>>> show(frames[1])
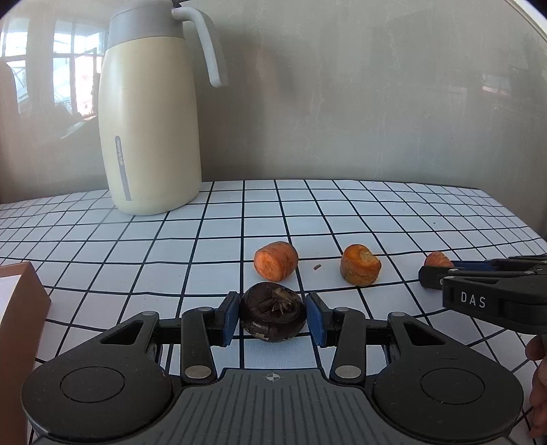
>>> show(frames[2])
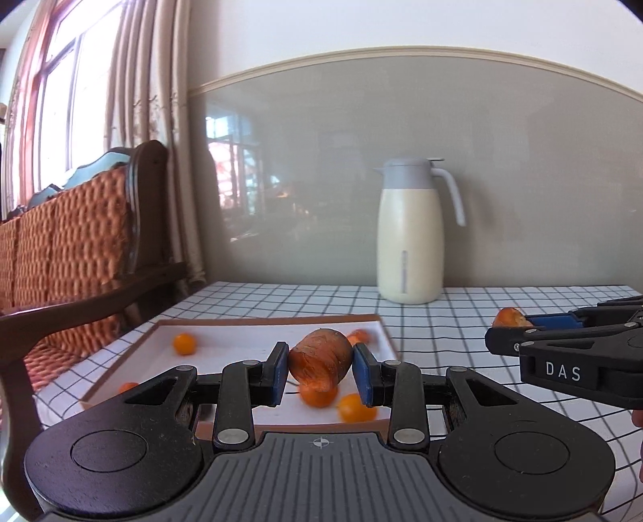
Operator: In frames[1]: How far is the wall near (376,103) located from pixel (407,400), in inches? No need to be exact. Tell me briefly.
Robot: Estimated: 17 in.
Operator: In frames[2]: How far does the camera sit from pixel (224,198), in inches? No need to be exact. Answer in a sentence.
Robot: It's 30 in away.
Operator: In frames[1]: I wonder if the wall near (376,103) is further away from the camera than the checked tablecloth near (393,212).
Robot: yes
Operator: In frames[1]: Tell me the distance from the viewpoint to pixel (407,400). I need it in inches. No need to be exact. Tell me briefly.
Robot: Depth: 2 in.
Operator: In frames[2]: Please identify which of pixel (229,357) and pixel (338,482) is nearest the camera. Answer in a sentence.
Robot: The nearer one is pixel (338,482).
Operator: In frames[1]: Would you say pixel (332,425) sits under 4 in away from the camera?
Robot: yes
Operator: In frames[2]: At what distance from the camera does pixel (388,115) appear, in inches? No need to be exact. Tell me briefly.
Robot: 24 in, roughly.
